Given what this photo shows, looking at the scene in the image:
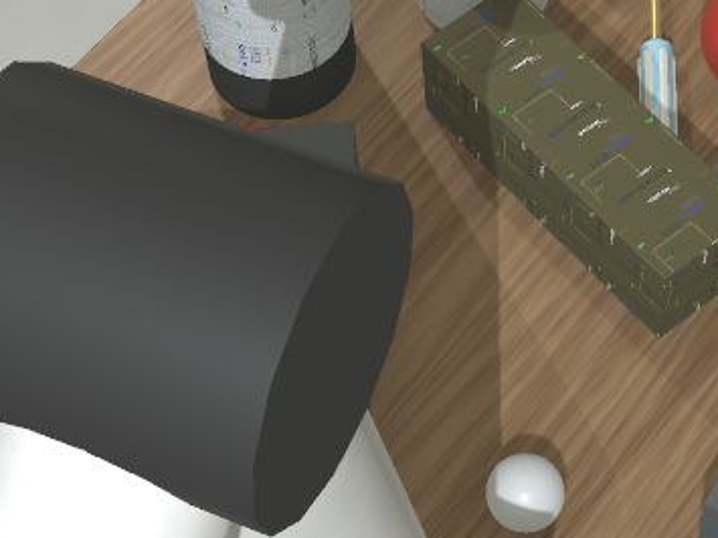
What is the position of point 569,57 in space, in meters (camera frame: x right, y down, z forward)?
(0.116, -0.116, 1.135)

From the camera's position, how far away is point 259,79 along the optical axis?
3.852 ft

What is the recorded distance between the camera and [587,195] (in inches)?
42.83

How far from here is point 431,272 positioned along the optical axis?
1.146m

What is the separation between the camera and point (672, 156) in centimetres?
109.6

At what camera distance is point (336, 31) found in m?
1.166

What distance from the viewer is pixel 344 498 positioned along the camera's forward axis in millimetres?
568

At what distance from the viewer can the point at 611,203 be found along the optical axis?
1.084 m

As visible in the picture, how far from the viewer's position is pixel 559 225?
113.6 centimetres

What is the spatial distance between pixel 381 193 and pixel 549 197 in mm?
681

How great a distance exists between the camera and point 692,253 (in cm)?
106.5

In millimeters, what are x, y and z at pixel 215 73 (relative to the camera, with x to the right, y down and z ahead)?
(-83, -113, 1200)

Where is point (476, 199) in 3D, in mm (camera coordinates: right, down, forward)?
(66, -39, 1168)
